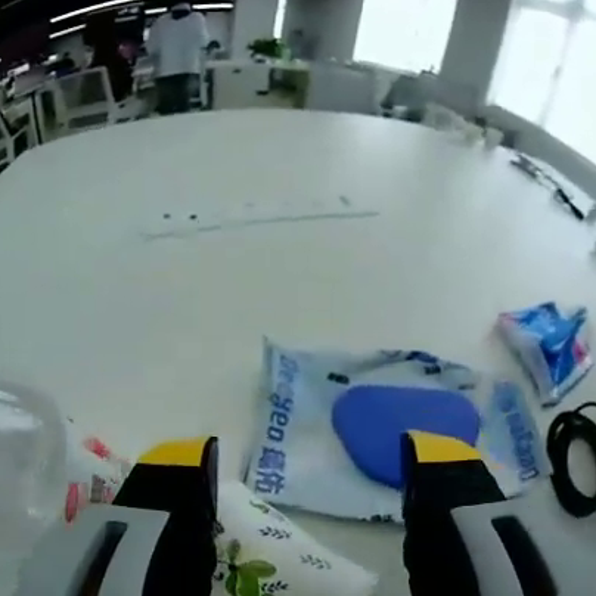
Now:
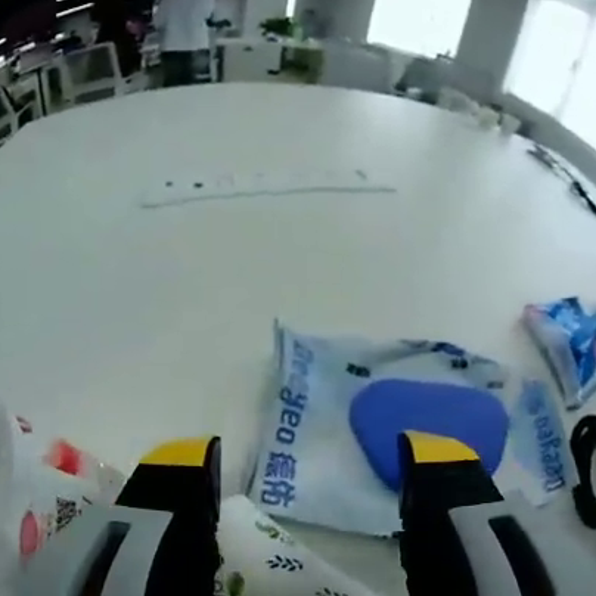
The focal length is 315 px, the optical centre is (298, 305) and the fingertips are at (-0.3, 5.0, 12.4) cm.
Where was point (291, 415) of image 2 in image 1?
[279, 416]
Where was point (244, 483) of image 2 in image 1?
[239, 474]
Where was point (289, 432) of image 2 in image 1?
[279, 431]
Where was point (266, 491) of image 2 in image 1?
[259, 481]
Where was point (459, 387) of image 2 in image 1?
[433, 390]
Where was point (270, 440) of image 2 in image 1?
[261, 438]
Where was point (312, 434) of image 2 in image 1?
[298, 433]
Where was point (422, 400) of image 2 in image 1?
[398, 403]
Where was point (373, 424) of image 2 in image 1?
[354, 424]
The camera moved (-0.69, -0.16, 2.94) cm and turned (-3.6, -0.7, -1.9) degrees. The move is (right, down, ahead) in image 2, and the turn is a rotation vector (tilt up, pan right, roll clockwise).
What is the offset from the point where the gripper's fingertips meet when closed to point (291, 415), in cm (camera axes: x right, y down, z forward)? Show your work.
Same point in image 1: (279, 416)
Lens distortion: small
Corrected for the turn = (279, 416) rotated by (3.6, 0.7, 1.9) degrees = (280, 394)
Shift in y = 394 - 415 = -21 px
Pixels from centre = 394 - 305 = 89 px
Depth = (focal length * move down - pixels from centre * move ahead) / shift = (315 * (-0.16) - 89 * 2.94) / (-21) = (-50.4 - 261.66) / (-21) = -312.06 / (-21) = 14.9 cm
Right of the camera ~ -0.3 cm
Down from the camera ~ 5.4 cm
Offset = (right, down, depth) - fingertips = (-0.3, 5.4, 14.9) - (-0.3, 5.0, 12.4) = (0.0, 0.4, 2.5) cm
Between the fingers? no
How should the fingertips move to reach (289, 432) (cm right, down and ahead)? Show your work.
Same point in image 1: (279, 431)
Lens distortion: small
Corrected for the turn = (279, 431) rotated by (3.6, 0.7, 1.9) degrees = (279, 408)
Shift in y = 408 - 432 = -24 px
Pixels from centre = 408 - 305 = 103 px
Depth = (focal length * move down - pixels from centre * move ahead) / shift = (315 * (-0.16) - 103 * 2.94) / (-24) = (-50.4 - 302.82) / (-24) = -353.22 / (-24) = 14.7 cm
Right of the camera ~ -0.4 cm
Down from the camera ~ 6.3 cm
Offset = (right, down, depth) - fingertips = (-0.4, 6.3, 14.7) - (-0.3, 5.0, 12.4) = (-0.1, 1.3, 2.3) cm
Between the fingers? no
